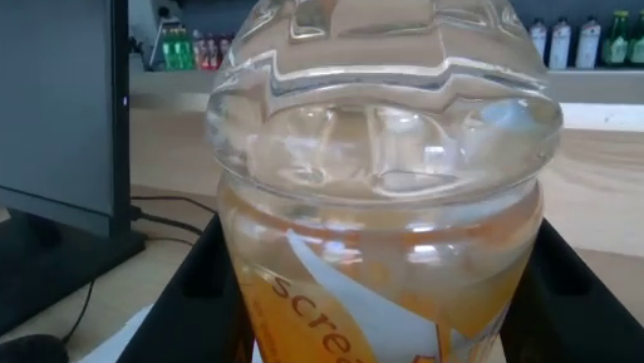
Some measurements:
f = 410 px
1. What depth does the camera see the spot at (121, 157) at? Tell me briefly.
It's about 0.291 m away.
2. the depth at the spot at (21, 172)? Tell me briefly.
Looks like 0.326 m.
3. Tell me whether the spot at (54, 182) is closer to the camera than the spot at (10, 269).
Yes.
